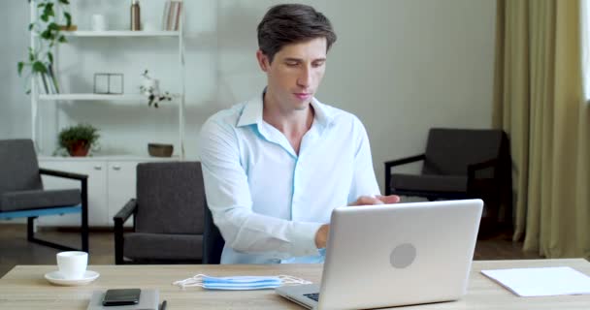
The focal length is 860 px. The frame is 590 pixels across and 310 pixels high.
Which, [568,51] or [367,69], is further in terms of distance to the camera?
[367,69]

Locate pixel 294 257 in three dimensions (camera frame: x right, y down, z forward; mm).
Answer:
(-1, 261, 2193)

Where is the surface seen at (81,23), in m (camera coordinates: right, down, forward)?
(-1.64, -1.01, 6.57)

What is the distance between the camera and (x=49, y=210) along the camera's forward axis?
5312 mm

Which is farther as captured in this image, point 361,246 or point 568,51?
point 568,51

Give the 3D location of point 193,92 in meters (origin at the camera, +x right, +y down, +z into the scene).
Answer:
(-0.78, -0.48, 6.64)

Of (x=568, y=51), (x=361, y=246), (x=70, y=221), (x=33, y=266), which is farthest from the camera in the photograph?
(x=70, y=221)

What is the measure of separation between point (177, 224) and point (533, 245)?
97.8 inches

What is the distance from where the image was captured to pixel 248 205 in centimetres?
225

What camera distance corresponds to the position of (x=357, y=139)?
8.16 feet

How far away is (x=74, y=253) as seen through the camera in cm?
201

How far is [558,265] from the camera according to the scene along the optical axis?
85.2 inches

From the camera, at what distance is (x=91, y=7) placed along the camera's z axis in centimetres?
656

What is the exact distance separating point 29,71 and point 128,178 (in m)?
1.25

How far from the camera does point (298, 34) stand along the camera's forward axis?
219cm

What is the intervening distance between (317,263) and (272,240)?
14 centimetres

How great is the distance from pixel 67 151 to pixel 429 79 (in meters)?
2.80

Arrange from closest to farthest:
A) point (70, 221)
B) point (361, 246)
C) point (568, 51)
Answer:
1. point (361, 246)
2. point (568, 51)
3. point (70, 221)

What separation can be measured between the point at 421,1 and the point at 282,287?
506 centimetres

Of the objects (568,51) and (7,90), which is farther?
(7,90)

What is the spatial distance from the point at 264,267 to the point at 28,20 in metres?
5.08

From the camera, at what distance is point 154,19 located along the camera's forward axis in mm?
6562

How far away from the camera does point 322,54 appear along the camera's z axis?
87.5 inches
